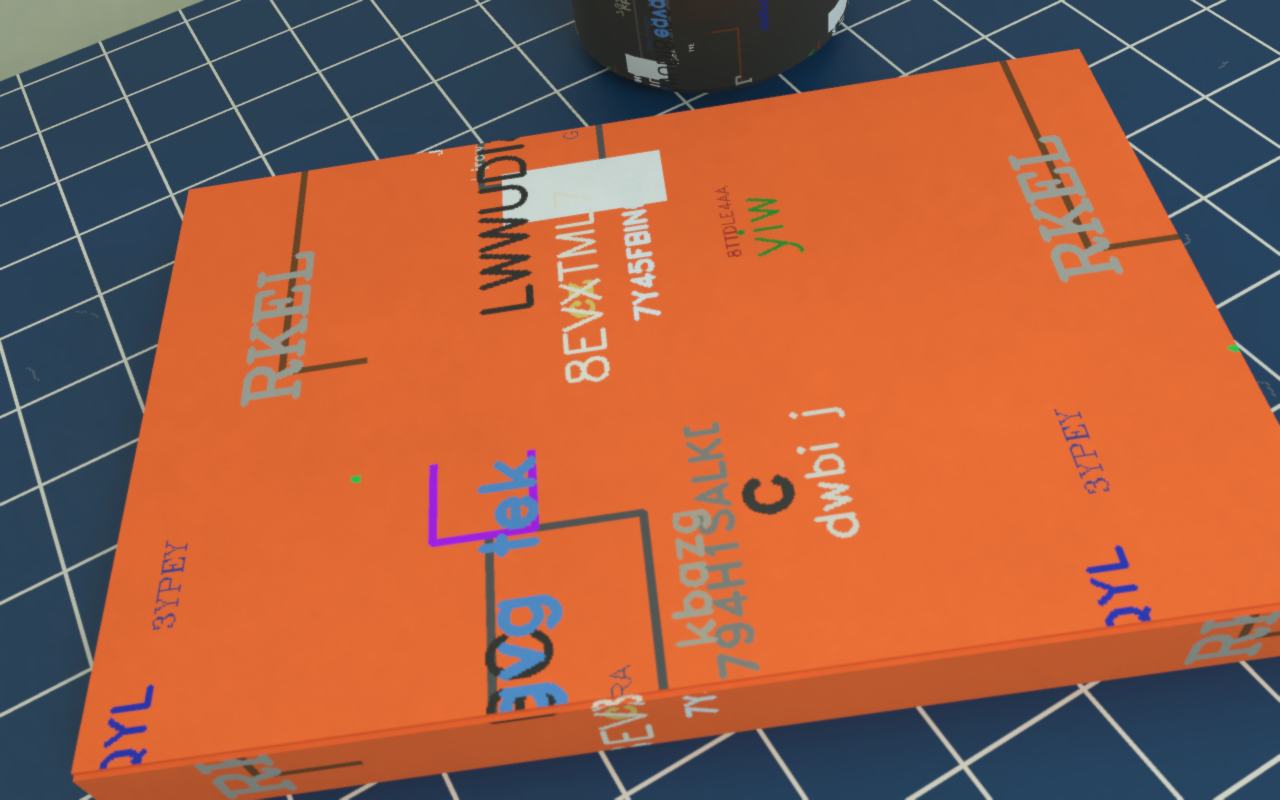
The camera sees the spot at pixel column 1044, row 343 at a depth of 23.7 cm.
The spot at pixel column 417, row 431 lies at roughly 24.2 cm from the camera.
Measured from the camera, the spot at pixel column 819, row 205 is 26.8 cm away.
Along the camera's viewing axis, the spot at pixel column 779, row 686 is 20.3 cm out.
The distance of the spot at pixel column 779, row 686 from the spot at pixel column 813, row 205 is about 11.2 cm.
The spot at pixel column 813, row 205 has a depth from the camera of 26.8 cm.
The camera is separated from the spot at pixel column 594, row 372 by 24.6 cm.
